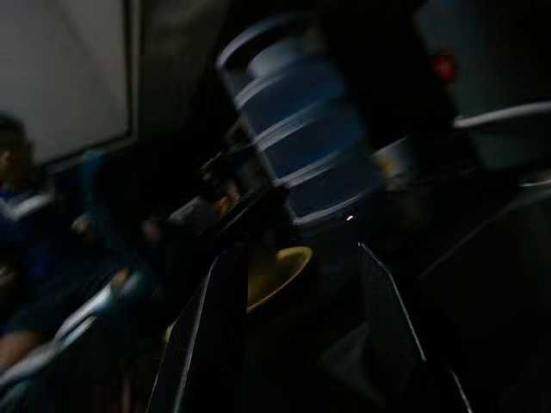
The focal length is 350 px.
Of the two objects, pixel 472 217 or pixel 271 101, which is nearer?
pixel 472 217

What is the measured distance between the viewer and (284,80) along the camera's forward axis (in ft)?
2.301

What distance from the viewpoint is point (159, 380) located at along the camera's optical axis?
0.064m

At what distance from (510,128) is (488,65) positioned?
79mm

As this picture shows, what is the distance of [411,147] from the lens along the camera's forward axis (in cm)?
67.2

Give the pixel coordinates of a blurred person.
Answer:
(21, 185)

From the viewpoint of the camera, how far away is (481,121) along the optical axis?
43.3 cm

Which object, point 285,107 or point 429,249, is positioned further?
point 285,107

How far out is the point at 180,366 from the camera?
0.209 feet

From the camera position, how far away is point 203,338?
0.225 feet

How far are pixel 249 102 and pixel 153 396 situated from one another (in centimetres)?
70.4

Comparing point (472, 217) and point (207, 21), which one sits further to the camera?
point (207, 21)

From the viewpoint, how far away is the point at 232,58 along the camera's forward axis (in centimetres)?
71.5

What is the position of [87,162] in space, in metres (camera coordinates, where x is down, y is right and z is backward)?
(-0.022, -0.119, -0.220)

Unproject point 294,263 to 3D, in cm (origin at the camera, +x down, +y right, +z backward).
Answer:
(8.5, 2.3, -45.1)

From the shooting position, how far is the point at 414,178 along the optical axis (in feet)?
2.192

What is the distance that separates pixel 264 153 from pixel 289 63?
19.1 centimetres

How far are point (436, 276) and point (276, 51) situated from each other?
1.780ft
